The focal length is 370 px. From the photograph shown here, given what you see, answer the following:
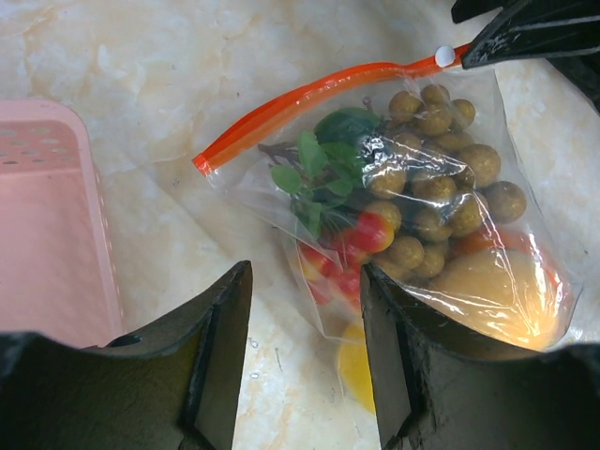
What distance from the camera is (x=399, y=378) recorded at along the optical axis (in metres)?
0.086

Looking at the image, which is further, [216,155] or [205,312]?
[216,155]

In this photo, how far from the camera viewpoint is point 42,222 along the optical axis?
24.1cm

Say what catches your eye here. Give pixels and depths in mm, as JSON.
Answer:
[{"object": "zipper", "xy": [309, 98], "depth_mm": 208}, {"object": "bag", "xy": [403, 226], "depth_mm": 230}, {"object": "basket", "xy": [47, 235], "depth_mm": 242}, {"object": "table", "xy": [142, 76], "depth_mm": 270}, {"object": "berries", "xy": [436, 187], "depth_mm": 227}]

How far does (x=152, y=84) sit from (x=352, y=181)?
0.169 meters

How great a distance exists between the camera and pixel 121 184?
26.1cm

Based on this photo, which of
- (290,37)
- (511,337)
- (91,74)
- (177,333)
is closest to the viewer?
(177,333)

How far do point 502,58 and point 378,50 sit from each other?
0.411 feet

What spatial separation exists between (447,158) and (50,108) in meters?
0.221

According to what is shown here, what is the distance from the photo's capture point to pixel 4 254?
0.233 metres

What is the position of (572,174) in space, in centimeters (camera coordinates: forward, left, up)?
(41.5, -30.7, 5.8)

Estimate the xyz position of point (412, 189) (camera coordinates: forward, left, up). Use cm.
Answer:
(22.9, -6.8, 2.2)

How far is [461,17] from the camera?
0.284 m

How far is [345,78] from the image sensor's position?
0.688 ft

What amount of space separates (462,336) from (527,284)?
0.598 ft

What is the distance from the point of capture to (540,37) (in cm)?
23.1

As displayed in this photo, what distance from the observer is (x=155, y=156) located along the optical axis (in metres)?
0.270

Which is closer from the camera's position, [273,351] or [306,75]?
[273,351]
